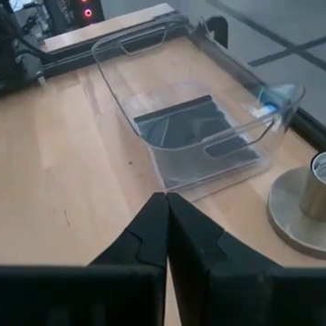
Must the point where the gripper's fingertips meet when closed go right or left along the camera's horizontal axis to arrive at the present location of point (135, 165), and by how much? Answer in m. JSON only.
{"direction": "left", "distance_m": 0.039}

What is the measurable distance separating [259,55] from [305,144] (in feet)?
6.727

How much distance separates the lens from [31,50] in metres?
0.569

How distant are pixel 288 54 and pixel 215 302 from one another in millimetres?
2452

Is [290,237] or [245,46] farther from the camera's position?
[245,46]

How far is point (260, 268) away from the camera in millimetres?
58

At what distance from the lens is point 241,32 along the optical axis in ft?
8.110

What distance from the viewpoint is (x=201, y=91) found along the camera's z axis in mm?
490

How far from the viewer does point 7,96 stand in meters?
0.538

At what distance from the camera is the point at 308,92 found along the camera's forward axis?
188.2 cm

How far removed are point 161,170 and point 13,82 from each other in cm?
37.0

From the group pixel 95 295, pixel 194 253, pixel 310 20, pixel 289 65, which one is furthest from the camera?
pixel 310 20

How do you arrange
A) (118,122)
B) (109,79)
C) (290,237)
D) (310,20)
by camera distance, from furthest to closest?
(310,20)
(109,79)
(118,122)
(290,237)

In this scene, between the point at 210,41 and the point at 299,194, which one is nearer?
the point at 299,194

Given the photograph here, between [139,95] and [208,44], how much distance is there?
0.181 m

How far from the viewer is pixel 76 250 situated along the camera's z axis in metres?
0.316

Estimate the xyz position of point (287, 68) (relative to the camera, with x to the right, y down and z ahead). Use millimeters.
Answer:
(852, -653, 2076)

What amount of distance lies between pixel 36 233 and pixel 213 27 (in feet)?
1.629

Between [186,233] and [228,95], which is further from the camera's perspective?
[228,95]

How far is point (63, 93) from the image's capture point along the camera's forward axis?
1.717 ft

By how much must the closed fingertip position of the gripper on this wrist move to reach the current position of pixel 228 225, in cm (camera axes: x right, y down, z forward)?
(6.9, 5.0, 21.3)

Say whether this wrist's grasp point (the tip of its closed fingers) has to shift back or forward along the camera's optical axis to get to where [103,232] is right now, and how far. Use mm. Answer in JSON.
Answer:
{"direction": "forward", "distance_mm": 218}

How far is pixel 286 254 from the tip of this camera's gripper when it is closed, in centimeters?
23.4

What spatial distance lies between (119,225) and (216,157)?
13.2 centimetres

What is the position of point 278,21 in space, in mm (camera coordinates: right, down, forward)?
(974, -1204, 2545)

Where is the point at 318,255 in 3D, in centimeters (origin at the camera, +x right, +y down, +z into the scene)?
(14.7, 8.9, 29.0)

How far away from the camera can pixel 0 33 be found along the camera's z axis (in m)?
0.483
